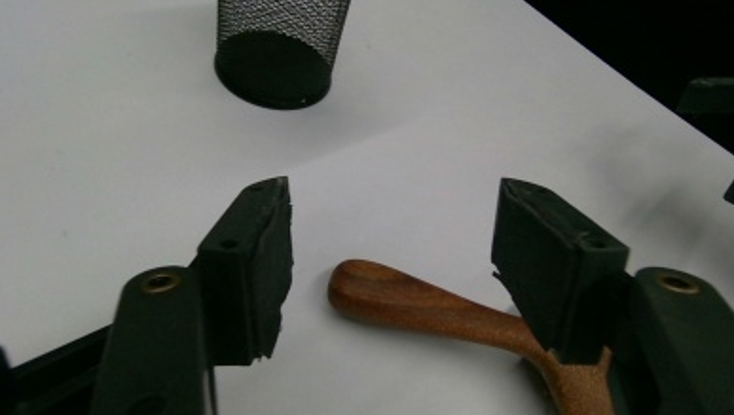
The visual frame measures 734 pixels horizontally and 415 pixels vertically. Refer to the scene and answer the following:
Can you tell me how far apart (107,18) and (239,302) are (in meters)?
0.30

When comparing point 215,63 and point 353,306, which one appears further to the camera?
point 215,63

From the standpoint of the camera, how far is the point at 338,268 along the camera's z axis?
0.670 feet

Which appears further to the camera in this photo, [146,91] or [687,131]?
[687,131]

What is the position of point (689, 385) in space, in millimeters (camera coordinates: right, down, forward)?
(41, 23, 52)

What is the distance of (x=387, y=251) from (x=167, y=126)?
0.493ft

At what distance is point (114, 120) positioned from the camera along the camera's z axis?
0.775 ft

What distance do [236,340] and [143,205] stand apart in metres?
0.16

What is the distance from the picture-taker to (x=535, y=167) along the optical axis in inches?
12.88

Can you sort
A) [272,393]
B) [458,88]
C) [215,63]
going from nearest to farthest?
[272,393] → [215,63] → [458,88]

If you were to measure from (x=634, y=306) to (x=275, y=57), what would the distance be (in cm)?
23.7

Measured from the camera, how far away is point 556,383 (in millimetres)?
185

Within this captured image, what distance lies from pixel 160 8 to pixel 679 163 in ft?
1.58

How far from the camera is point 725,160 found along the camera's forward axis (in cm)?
43.5

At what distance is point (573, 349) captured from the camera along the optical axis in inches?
3.18

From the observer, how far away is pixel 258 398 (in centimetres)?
17.3

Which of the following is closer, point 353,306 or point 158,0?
point 353,306

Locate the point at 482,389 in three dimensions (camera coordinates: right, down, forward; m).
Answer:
(0.058, 0.092, 0.205)

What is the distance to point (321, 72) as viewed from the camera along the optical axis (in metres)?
0.28

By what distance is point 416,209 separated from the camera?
0.865 feet

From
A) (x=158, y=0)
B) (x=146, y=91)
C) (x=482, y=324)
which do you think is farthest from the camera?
(x=158, y=0)

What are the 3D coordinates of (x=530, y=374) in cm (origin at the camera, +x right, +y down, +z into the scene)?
(8.7, 8.9, 21.8)

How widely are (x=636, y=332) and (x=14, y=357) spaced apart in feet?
0.67
